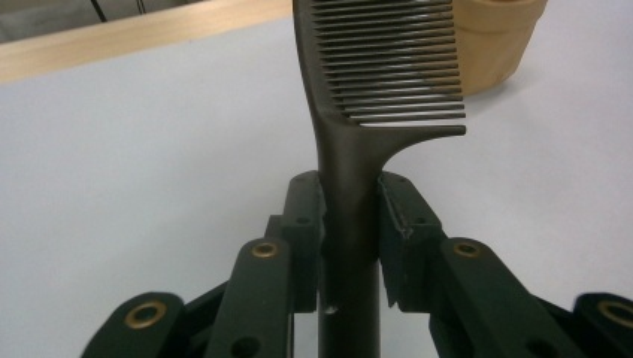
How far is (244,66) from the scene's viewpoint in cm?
27.2

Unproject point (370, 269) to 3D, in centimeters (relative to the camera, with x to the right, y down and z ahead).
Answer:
(1.5, 2.5, 8.8)

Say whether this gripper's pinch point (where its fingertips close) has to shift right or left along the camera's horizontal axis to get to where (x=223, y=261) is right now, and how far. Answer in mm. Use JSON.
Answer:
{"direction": "left", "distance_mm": 62}

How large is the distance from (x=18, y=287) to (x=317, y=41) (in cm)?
19.9

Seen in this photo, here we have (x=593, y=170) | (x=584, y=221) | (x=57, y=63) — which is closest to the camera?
(x=584, y=221)

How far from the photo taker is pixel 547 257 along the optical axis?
0.191 m

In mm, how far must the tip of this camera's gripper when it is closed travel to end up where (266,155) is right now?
120

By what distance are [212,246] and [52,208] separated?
0.102m

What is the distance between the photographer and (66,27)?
1.359m

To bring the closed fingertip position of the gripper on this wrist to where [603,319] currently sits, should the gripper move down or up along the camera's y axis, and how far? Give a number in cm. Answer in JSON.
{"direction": "down", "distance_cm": 1.6}

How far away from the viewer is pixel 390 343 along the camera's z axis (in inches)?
6.39

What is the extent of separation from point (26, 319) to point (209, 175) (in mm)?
116

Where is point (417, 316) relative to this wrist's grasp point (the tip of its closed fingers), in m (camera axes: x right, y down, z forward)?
(0.043, 0.065, 0.056)

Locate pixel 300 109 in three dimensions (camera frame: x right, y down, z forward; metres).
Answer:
(-0.012, -0.053, 0.249)

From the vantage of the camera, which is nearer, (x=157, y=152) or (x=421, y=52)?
(x=421, y=52)

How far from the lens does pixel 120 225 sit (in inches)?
7.45

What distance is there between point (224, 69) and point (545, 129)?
10.25 inches

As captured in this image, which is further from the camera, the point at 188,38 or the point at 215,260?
the point at 188,38

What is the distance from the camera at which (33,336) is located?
15.6 cm

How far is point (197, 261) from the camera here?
180 millimetres

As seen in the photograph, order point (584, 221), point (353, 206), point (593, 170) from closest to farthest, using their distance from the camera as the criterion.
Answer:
point (353, 206) < point (584, 221) < point (593, 170)

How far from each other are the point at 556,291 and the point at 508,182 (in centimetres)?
7.2

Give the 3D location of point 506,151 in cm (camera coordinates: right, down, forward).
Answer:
(13.8, -2.0, 23.5)

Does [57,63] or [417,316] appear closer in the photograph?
[417,316]

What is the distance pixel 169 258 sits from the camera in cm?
18.0

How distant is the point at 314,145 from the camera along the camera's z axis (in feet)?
0.753

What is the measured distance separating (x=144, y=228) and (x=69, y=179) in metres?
0.065
